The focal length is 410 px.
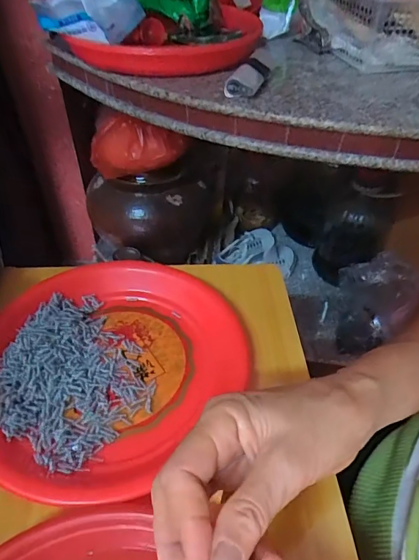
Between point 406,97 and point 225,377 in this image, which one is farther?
point 406,97

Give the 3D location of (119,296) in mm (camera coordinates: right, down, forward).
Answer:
(-93, 17, 426)

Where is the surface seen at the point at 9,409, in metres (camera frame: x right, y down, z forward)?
(-0.156, 0.100, 0.323)

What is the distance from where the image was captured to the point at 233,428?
0.209m

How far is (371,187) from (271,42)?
36.0 cm

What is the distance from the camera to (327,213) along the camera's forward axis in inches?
39.51

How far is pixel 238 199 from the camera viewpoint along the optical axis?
113.8 cm

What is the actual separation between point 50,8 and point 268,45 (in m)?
0.384

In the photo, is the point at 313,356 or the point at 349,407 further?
the point at 313,356

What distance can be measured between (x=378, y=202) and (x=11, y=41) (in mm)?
831

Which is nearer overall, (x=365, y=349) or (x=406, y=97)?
(x=406, y=97)

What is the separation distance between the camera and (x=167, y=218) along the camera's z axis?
0.913m

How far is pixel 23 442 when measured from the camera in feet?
1.030

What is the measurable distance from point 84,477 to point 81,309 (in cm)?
16.5

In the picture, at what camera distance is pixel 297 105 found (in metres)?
0.588

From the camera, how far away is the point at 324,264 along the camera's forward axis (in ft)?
3.385

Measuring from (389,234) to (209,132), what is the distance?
51.8cm

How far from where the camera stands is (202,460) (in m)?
0.196

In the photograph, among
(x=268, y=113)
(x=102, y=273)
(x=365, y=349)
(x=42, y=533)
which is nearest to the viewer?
(x=42, y=533)

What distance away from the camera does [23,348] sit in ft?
1.159

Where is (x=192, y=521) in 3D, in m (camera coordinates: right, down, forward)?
(-0.007, 0.105, 0.181)

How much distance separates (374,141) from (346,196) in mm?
429

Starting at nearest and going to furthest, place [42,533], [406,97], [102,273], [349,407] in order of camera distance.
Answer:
[349,407]
[42,533]
[102,273]
[406,97]
